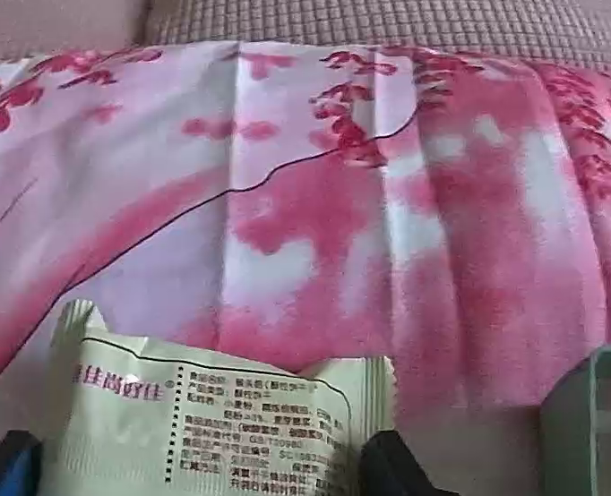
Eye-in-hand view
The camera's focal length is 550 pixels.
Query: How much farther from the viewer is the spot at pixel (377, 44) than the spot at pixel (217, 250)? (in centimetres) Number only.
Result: 9.2
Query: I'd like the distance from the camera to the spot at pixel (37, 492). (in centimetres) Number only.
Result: 9.4
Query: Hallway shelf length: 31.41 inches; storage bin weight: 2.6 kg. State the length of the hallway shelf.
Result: The hallway shelf is 31.41 inches long.
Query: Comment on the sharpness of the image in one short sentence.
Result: The image is somewhat soft and grainy, so the small print is hard to read.
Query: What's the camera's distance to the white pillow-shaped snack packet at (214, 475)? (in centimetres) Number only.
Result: 9.9
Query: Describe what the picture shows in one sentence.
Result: A pale, sealed packet with printed Chinese text sits between dark gripper tips in front of a pink and white patterned cloth, with part of a green object at the right edge.
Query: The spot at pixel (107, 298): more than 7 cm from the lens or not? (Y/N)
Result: Y
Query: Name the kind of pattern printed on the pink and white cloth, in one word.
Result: Floral
